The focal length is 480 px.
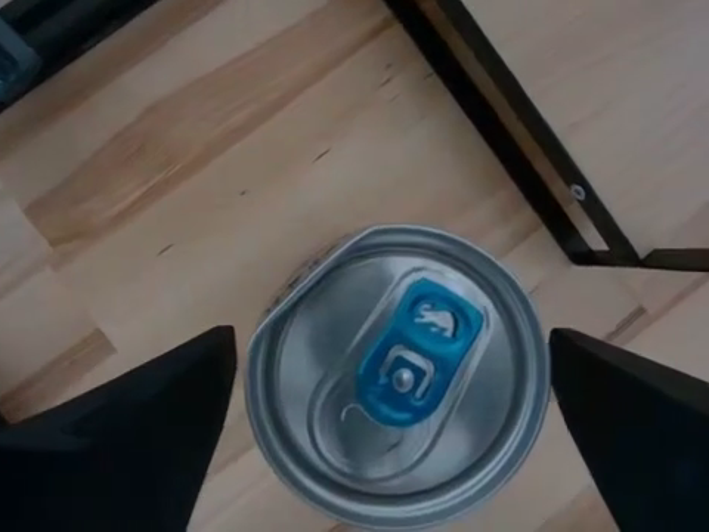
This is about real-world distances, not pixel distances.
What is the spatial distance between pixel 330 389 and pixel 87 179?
170mm

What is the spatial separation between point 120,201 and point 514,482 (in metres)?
0.216

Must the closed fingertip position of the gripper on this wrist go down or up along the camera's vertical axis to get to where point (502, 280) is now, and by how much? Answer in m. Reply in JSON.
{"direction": "up", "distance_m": 0.018}

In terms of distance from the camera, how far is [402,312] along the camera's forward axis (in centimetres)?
7.9

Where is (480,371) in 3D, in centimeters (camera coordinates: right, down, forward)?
(2.2, 1.8, 8.3)

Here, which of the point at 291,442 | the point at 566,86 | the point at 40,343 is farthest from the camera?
the point at 40,343

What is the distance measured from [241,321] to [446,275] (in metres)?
0.143

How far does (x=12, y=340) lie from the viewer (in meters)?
0.199

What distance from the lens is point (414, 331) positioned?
0.079m

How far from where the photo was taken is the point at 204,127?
0.204 metres

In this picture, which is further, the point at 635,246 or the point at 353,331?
the point at 635,246

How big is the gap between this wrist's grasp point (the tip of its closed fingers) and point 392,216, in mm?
111

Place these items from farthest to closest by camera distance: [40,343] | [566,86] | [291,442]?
1. [40,343]
2. [566,86]
3. [291,442]

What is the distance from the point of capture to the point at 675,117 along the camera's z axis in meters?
0.174

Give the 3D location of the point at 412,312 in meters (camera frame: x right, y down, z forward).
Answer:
(0.010, 0.008, 0.080)

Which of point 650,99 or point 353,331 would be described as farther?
point 650,99

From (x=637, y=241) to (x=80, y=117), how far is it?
225mm

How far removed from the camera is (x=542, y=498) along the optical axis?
0.726 feet

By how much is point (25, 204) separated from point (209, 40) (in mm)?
102

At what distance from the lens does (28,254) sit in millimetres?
198

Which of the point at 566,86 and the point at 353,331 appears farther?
the point at 566,86

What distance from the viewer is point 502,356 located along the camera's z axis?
0.274 feet

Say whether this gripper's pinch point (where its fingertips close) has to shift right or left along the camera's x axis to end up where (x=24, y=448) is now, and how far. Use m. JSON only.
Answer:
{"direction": "left", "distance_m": 0.043}

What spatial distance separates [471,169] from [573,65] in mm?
59

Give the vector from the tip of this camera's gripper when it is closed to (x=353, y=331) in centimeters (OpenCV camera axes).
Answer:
(-1.1, -0.9, -2.8)

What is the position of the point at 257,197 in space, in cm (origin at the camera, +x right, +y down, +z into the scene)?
(-4.1, -2.9, 20.6)

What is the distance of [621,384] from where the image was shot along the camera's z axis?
0.082 metres
